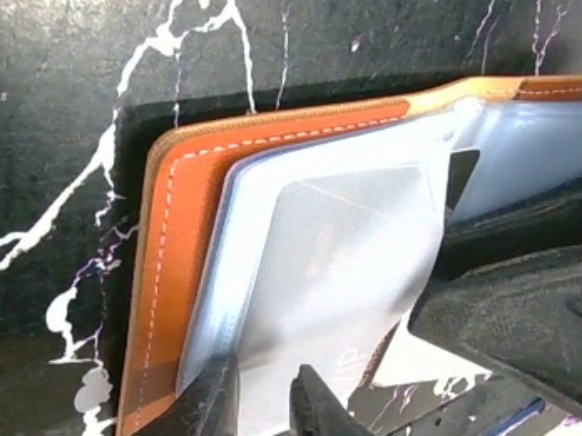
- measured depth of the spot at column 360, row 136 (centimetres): 12.5
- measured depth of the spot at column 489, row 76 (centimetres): 16.2
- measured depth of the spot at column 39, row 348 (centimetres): 11.7
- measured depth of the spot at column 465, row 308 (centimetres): 15.6
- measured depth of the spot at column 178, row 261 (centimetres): 11.8
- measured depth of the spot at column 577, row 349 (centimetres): 15.7
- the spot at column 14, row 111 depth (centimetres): 9.1
